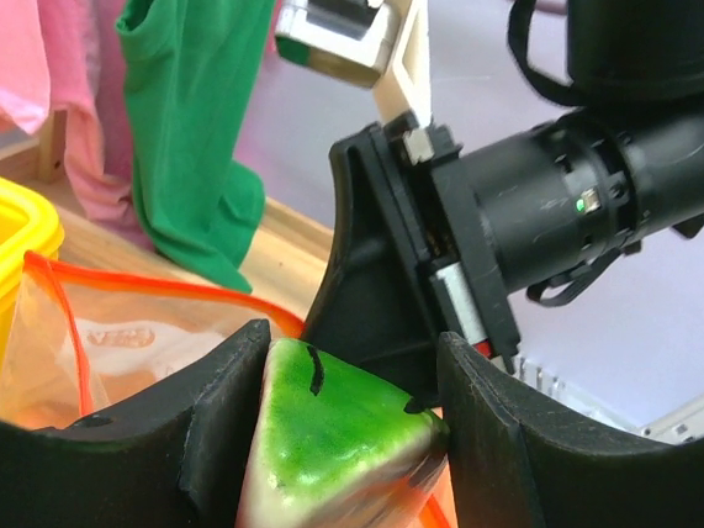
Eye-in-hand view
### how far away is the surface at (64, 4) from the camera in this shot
0.347 m

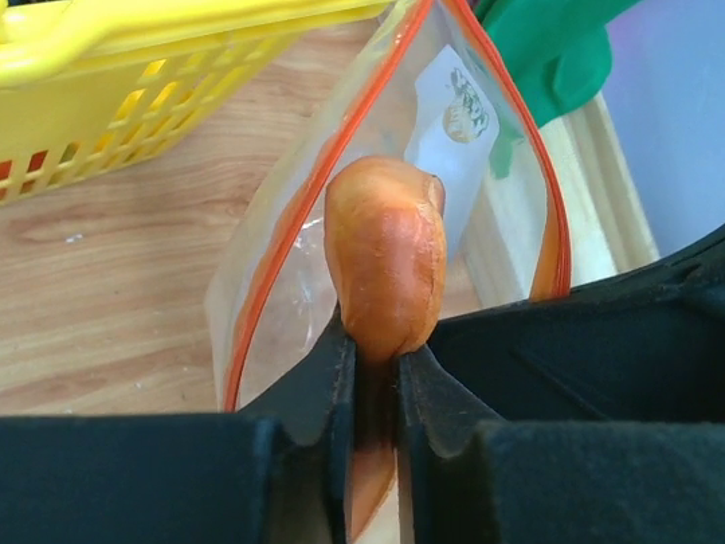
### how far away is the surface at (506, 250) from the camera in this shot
0.448 m

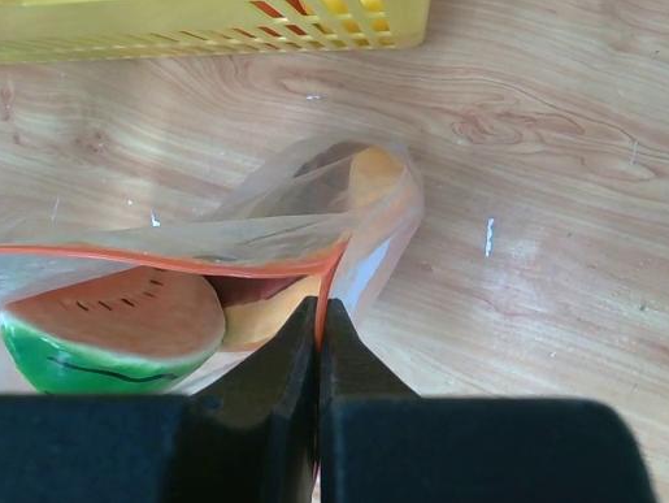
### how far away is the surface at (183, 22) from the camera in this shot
0.242 m

